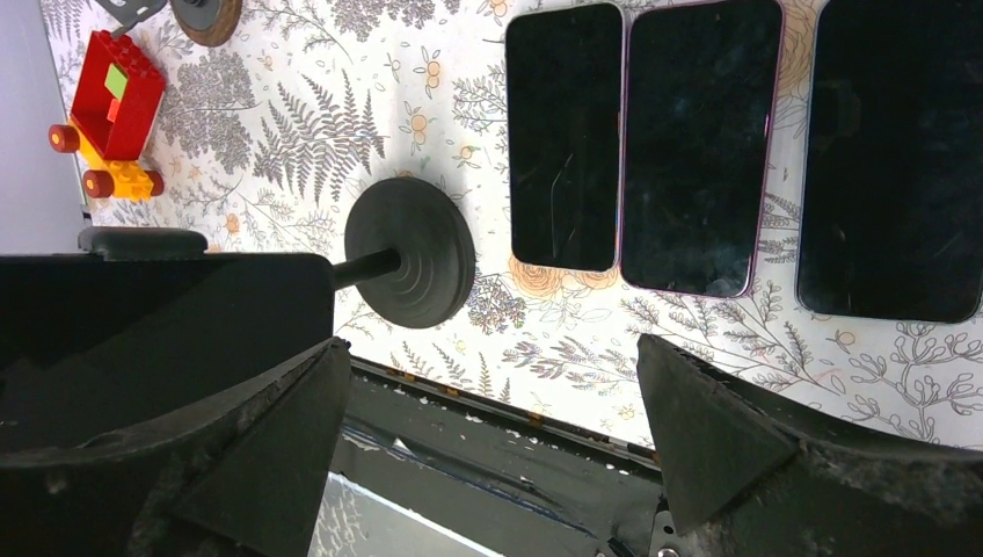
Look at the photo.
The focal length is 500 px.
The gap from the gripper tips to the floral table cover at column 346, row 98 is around 29.3 centimeters.
